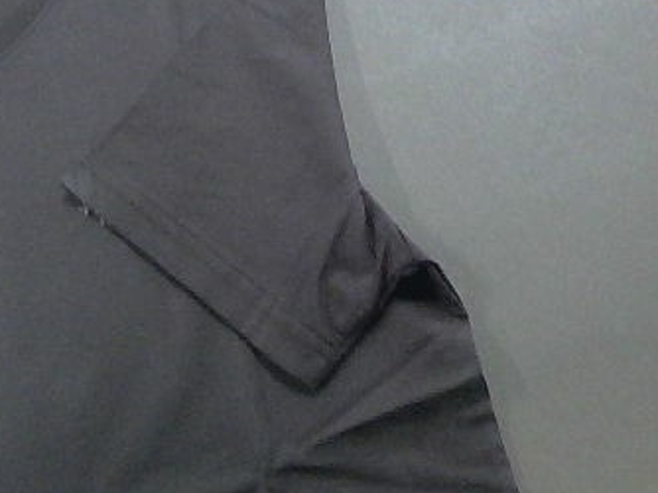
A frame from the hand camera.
Q: Now find how far the spot at pixel (28, 446) is from the spot at pixel (639, 52). (in cm)
A: 35.3 cm
Q: Checking: how far is the spot at pixel (639, 52) from my camera right now in cm?
A: 44.7 cm
Q: Can you tell me whether the spot at pixel (28, 446) or the spot at pixel (42, 28) is closer to the camera?
A: The spot at pixel (28, 446)
Q: Depth of the spot at pixel (197, 174) from the viewer in cm?
A: 46.7 cm
Q: What's the camera depth reading for the spot at pixel (461, 304) in cm?
A: 42.3 cm
Q: distance from camera to the spot at pixel (574, 318) in cm?
A: 41.4 cm
